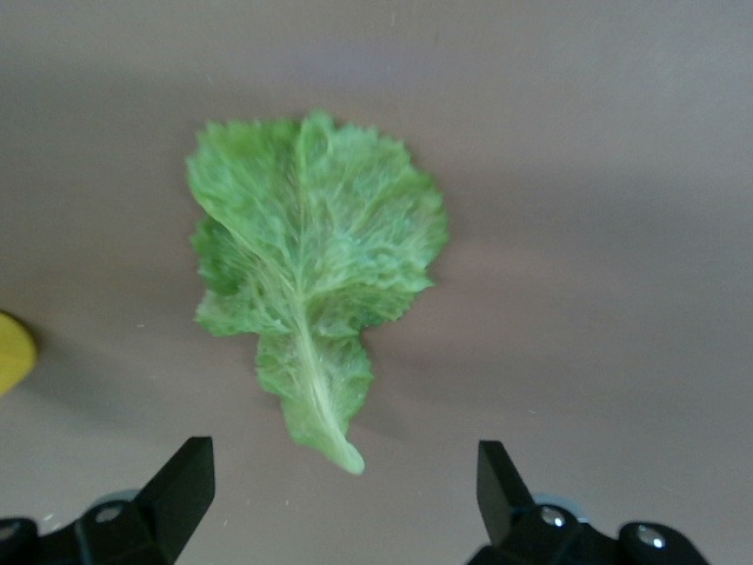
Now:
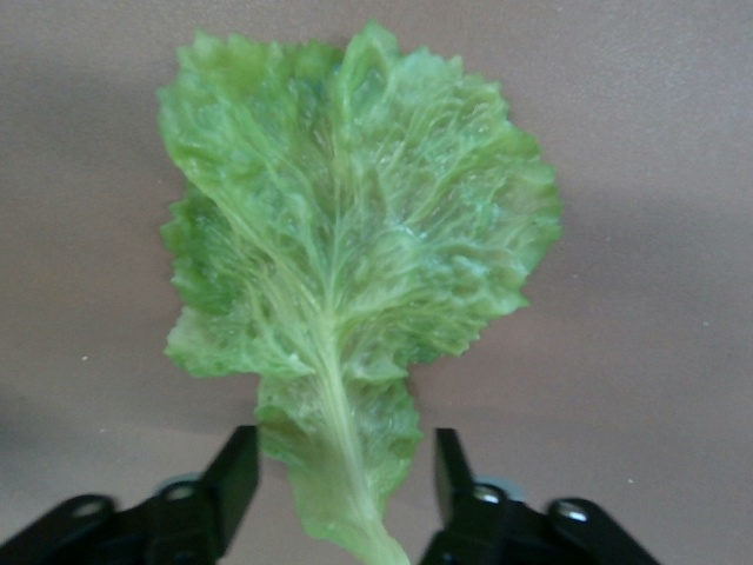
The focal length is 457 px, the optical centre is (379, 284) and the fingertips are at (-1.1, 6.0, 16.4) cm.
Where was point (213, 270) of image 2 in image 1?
[225, 264]
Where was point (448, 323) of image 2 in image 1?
[386, 298]
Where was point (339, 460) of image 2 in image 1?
[311, 390]
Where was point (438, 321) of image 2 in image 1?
[379, 297]
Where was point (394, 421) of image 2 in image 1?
[351, 366]
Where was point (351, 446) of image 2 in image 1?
[318, 380]
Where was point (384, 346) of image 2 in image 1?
[341, 314]
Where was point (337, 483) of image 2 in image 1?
[311, 405]
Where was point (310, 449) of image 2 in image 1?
[293, 384]
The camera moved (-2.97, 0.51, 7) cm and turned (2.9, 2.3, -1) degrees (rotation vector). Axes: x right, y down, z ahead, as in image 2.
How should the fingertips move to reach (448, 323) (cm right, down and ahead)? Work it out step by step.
In image 1: (386, 298)
Lens distortion: small
Corrected for the turn = (386, 298) rotated by (-2.9, -2.3, 1) degrees = (367, 321)
Parallax in x = 367 - 448 = -81 px
Pixels from centre = 367 - 379 = -12 px
Depth = (focal length · move right - pixels from centre · move ahead) / parallax = (457 · (-2.97) - (-12) · 7) / (-81) = (-1357.29 - (-84)) / (-81) = -1273.29 / (-81) = 15.7 cm
Right of the camera = (x - centre x) · depth / focal length = (448 - 379) · 15.7 / 457 = 2.4 cm
Down from the camera = (y - centre y) · depth / focal length = (323 - 284) · 15.7 / 457 = 1.3 cm
From the fingertips = (right, down, depth) - fingertips = (2.4, 1.3, 15.7) - (-1.1, 6.0, 16.4) = (3.5, -4.7, -0.7) cm
Between the fingers? no
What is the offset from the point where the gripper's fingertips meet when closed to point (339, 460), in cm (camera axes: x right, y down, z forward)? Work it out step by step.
In image 1: (311, 390)
Lens distortion: small
Corrected for the turn = (311, 390) rotated by (-2.9, -2.3, 1) degrees = (289, 414)
Parallax in x = 289 - 339 = -50 px
Pixels from centre = 289 - 379 = -90 px
Depth = (focal length · move right - pixels from centre · move ahead) / parallax = (457 · (-2.97) - (-90) · 7) / (-50) = (-1357.29 - (-630)) / (-50) = -727.29 / (-50) = 14.5 cm
Right of the camera = (x - centre x) · depth / focal length = (339 - 379) · 14.5 / 457 = -1.3 cm
Down from the camera = (y - centre y) · depth / focal length = (460 - 284) · 14.5 / 457 = 5.6 cm
From the fingertips = (right, down, depth) - fingertips = (-1.3, 5.6, 14.5) - (-1.1, 6.0, 16.4) = (-0.2, -0.4, -1.9) cm
Between the fingers? yes
